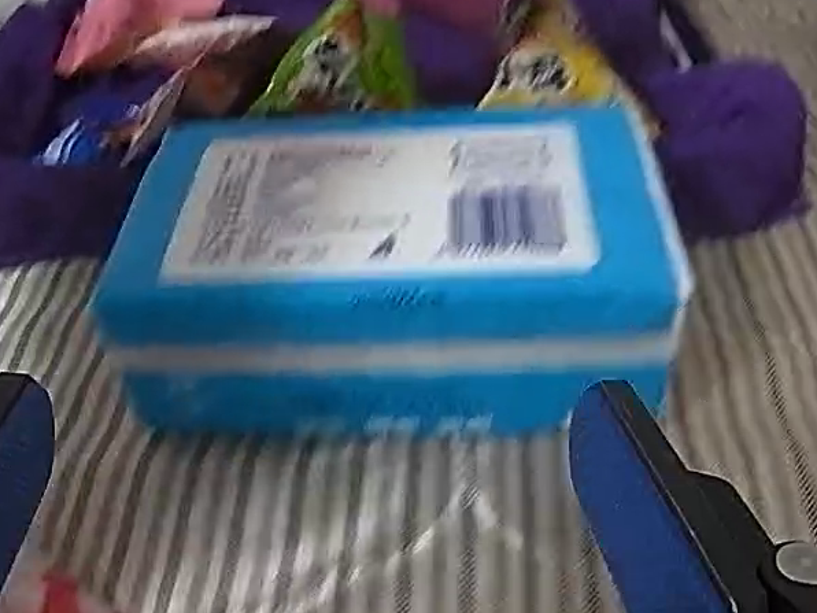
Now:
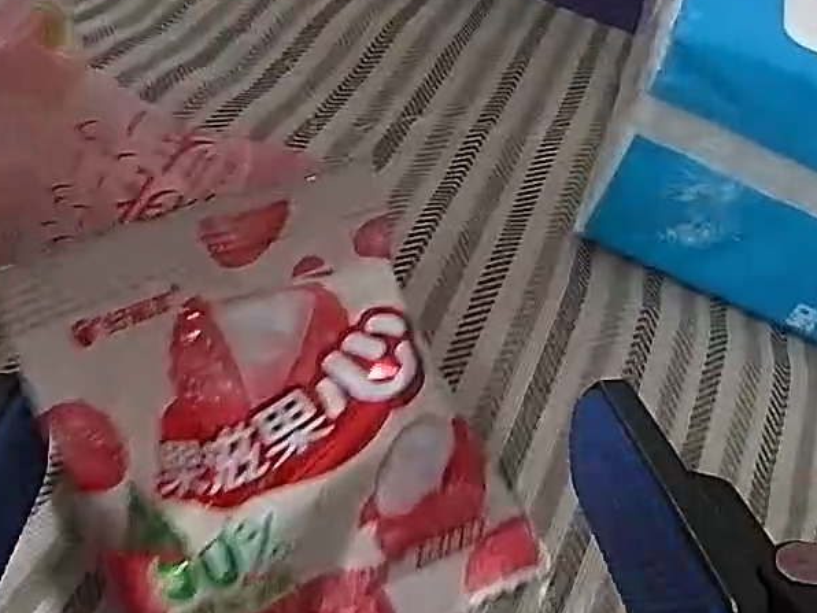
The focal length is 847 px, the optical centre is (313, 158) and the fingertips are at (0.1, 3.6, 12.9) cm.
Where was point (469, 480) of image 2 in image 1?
[68, 606]
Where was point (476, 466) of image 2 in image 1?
[72, 591]
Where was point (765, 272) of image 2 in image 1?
[259, 414]
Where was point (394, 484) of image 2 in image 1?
out of view
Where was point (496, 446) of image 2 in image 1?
[107, 576]
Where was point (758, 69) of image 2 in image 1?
[150, 308]
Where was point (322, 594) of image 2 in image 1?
out of view
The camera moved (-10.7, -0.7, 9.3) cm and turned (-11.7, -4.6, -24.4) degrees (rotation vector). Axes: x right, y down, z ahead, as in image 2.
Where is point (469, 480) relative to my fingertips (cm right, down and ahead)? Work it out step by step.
In image 1: (68, 606)
Lens distortion: too large to triangulate
Estimated depth ≈ 12.6 cm
Right of the camera ≈ 2.5 cm
Down from the camera ≈ 5.1 cm
From the fingertips = (right, down, depth) - fingertips = (2.5, 5.1, 12.6) - (0.1, 3.6, 12.9) = (2.4, 1.5, -0.3) cm
Would the fingertips close on that exact spot? maybe
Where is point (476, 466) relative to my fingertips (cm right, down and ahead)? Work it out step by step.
In image 1: (72, 591)
Lens distortion: too large to triangulate
Estimated depth ≈ 12.8 cm
Right of the camera ≈ 2.6 cm
Down from the camera ≈ 5.0 cm
From the fingertips = (right, down, depth) - fingertips = (2.6, 5.0, 12.8) - (0.1, 3.6, 12.9) = (2.5, 1.4, -0.1) cm
Would the fingertips close on that exact spot? maybe
